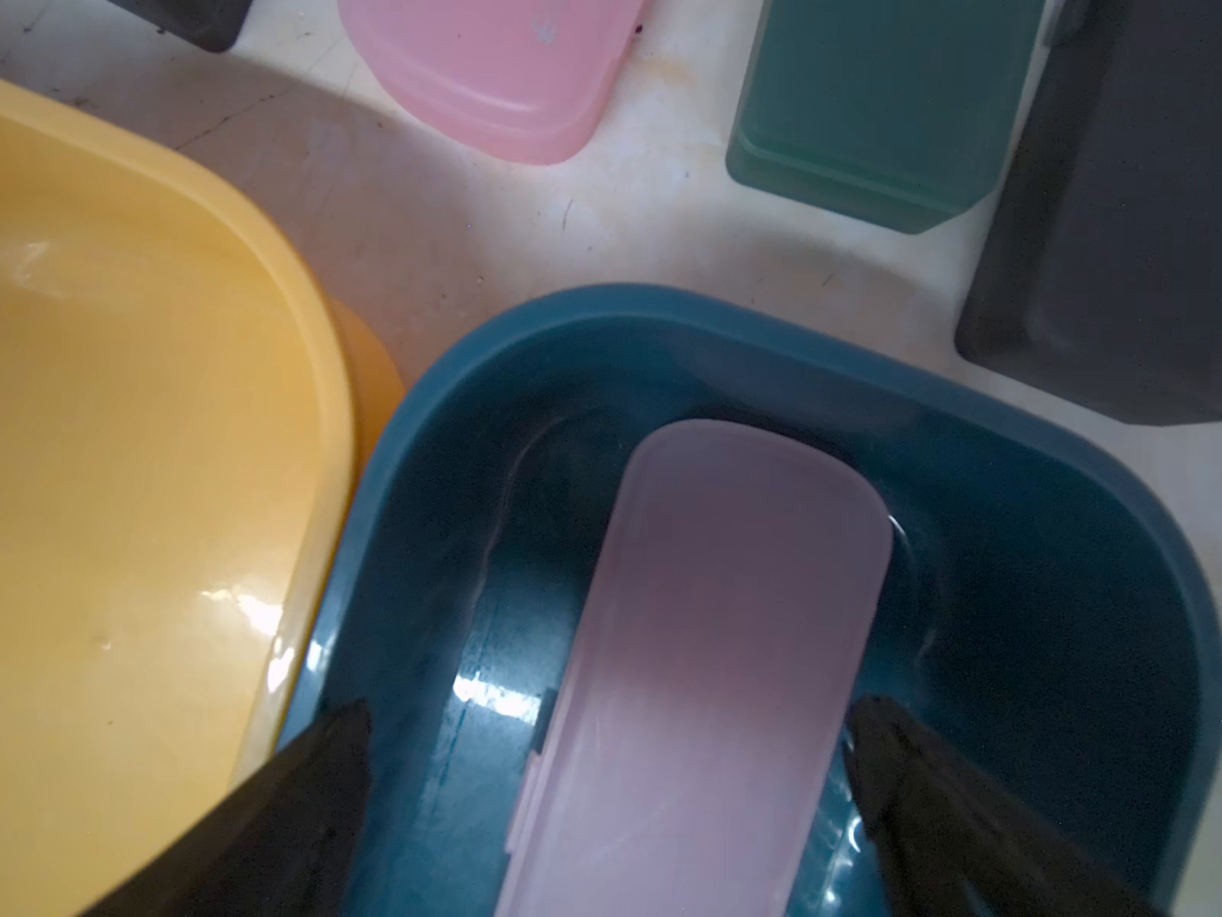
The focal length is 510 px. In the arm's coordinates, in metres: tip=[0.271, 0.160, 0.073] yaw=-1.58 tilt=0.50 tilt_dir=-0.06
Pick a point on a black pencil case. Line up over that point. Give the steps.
Black pencil case: pixel (1152, 238)
Where the gripper would land: (614, 654)
Gap right in the image ≈ 0.146 m
Gap up in the image ≈ 0.108 m
Image right, in the arm's axes = (cos(yaw), sin(yaw)) = (cos(-1.58), sin(-1.58)) = (-0.009, -1.000)
Image up, in the arm's axes = (-sin(yaw), cos(yaw)) = (1.000, -0.009)
Move = gap right × image right + gap up × image up = 0.146 × (-0.009, -1.000) + 0.108 × (1.000, -0.009) = (0.107, -0.147) m
New position = tip + move = (0.271, 0.160) + (0.107, -0.147) = (0.378, 0.013) m
Length of the move = √(0.107² + (-0.147)²) = 0.182 m
Lined up already (within 0.02 m)? 0.182 ≥ 0.02, so no
